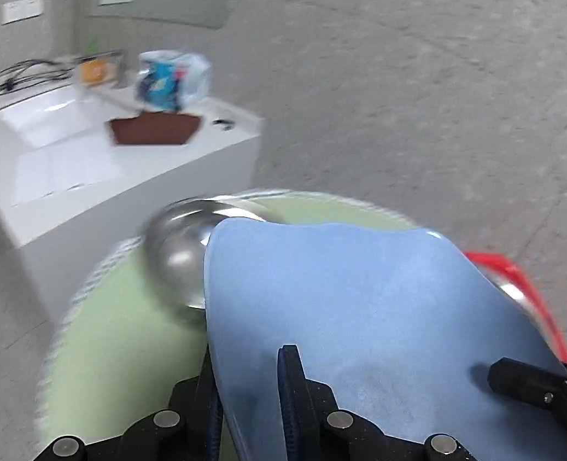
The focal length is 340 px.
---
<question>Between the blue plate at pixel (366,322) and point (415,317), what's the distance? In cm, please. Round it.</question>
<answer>4 cm.</answer>
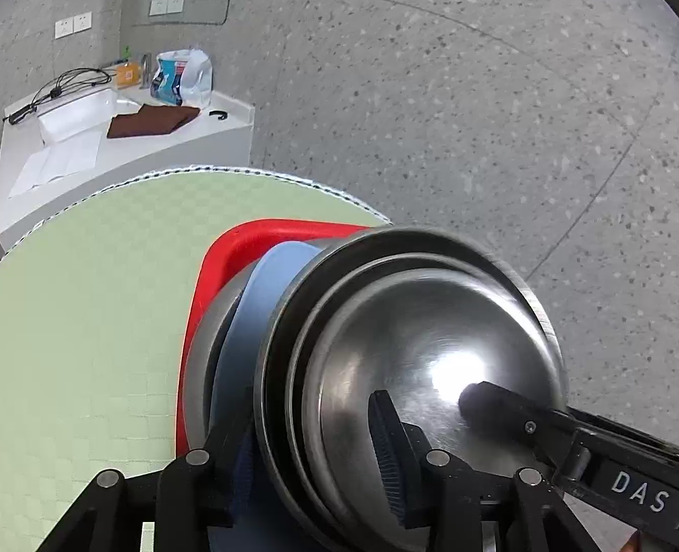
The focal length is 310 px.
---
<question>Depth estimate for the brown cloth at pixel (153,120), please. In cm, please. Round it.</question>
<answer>60 cm.</answer>
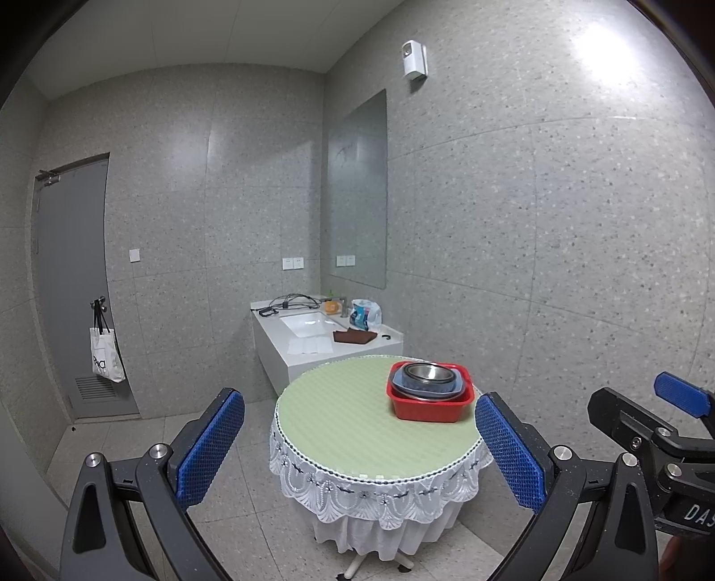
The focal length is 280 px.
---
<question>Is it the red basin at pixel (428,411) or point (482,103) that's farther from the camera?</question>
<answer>Point (482,103).</answer>
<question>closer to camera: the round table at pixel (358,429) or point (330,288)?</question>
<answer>The round table at pixel (358,429).</answer>
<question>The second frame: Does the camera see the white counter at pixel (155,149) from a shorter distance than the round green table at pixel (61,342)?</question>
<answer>No.</answer>
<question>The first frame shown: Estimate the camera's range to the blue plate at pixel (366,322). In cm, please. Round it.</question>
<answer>21 cm.</answer>
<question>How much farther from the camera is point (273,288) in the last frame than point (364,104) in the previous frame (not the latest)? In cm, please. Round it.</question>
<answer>167 cm.</answer>
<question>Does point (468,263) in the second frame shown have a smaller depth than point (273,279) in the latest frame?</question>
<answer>Yes.</answer>
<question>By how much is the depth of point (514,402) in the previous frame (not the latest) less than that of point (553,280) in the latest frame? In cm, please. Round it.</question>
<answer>55 cm.</answer>
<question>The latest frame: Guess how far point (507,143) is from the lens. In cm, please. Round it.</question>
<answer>70 cm.</answer>
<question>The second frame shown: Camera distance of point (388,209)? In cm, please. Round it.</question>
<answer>50 cm.</answer>
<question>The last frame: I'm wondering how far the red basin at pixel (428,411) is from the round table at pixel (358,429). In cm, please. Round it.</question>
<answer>17 cm.</answer>
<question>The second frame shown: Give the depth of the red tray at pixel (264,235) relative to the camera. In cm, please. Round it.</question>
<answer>22 cm.</answer>
